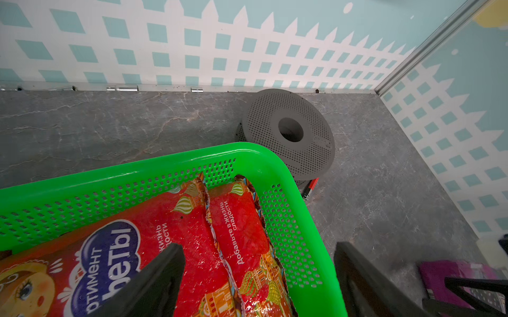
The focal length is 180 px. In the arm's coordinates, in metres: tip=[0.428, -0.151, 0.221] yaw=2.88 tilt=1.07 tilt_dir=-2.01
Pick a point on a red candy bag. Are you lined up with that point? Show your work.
Red candy bag: pixel (235, 215)
Where the gripper would land if it went straight down: (222, 265)
Gap right in the picture: about 0.016 m
Gap up in the picture: about 0.059 m
Picture right, in the arm's axes = (cos(yaw), sin(yaw)) = (cos(2.88), sin(2.88)) = (-0.966, 0.259)
Picture up, in the arm's axes = (-sin(yaw), cos(yaw)) = (-0.259, -0.966)
Move = gap right * picture right + gap up * picture up = 0.016 * (-0.966, 0.259) + 0.059 * (-0.259, -0.966) = (-0.031, -0.053) m
Target = tip + move = (0.428, -0.151) + (-0.031, -0.053) = (0.397, -0.204) m
Length of the move = sqrt((-0.031)^2 + (-0.053)^2) = 0.061 m
Lined up (within 0.02 m)? 0.061 >= 0.02, so no
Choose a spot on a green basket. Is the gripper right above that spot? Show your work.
Green basket: pixel (46, 208)
Where the gripper would land if it went straight down: (222, 265)
Gap right in the picture: about -0.179 m
Gap up in the picture: about 0.044 m
Picture right, in the arm's axes = (cos(yaw), sin(yaw)) = (cos(2.88), sin(2.88)) = (-0.966, 0.259)
Picture up, in the arm's axes = (-sin(yaw), cos(yaw)) = (-0.259, -0.966)
Move = gap right * picture right + gap up * picture up = -0.179 * (-0.966, 0.259) + 0.044 * (-0.259, -0.966) = (0.162, -0.089) m
Target = tip + move = (0.428, -0.151) + (0.162, -0.089) = (0.590, -0.240) m
Length of the move = sqrt(0.162^2 + (-0.089)^2) = 0.185 m
Lined up (within 0.02 m)? 0.185 >= 0.02, so no
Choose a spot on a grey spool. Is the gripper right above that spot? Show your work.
Grey spool: pixel (283, 123)
Where the gripper would land if it went straight down: (222, 265)
Gap right in the picture: about 0.101 m
Gap up in the picture: about 0.234 m
Picture right, in the arm's axes = (cos(yaw), sin(yaw)) = (cos(2.88), sin(2.88)) = (-0.966, 0.259)
Picture up, in the arm's axes = (-sin(yaw), cos(yaw)) = (-0.259, -0.966)
Move = gap right * picture right + gap up * picture up = 0.101 * (-0.966, 0.259) + 0.234 * (-0.259, -0.966) = (-0.158, -0.200) m
Target = tip + move = (0.428, -0.151) + (-0.158, -0.200) = (0.270, -0.351) m
Length of the move = sqrt((-0.158)^2 + (-0.200)^2) = 0.255 m
Lined up (within 0.02 m)? 0.255 >= 0.02, so no
